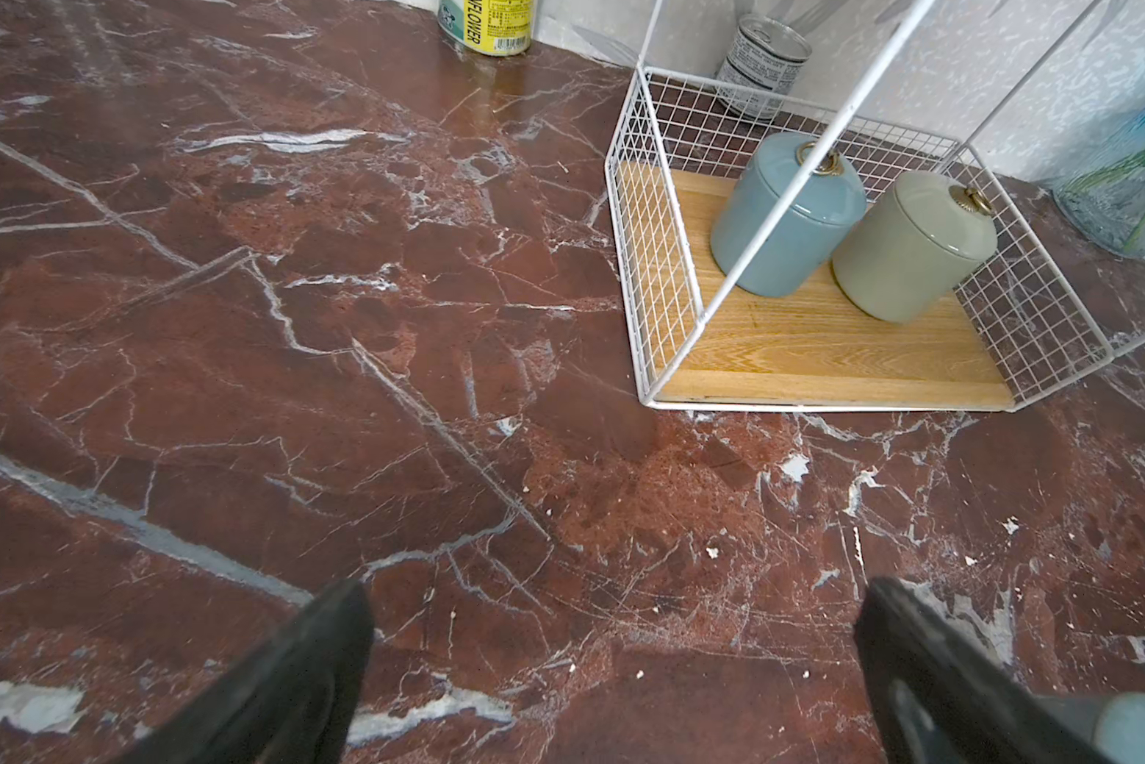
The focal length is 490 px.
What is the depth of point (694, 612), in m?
0.240
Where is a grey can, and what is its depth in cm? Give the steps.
Position in the image: (771, 51)
Endpoints: (729, 52), (793, 84)
Size in pixels = sqrt((793 - 729)**2 + (84 - 52)**2) = 72 px
True size ~ 6.6 cm
Distance from the camera = focal length * true size / size in pixels = 490 * 6.6 / 72 = 44.9 cm
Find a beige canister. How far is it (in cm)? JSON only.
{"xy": [918, 244], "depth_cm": 31.3}
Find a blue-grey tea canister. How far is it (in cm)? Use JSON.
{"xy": [830, 204], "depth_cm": 28.3}
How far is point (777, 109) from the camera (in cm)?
49.0
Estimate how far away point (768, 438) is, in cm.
30.3
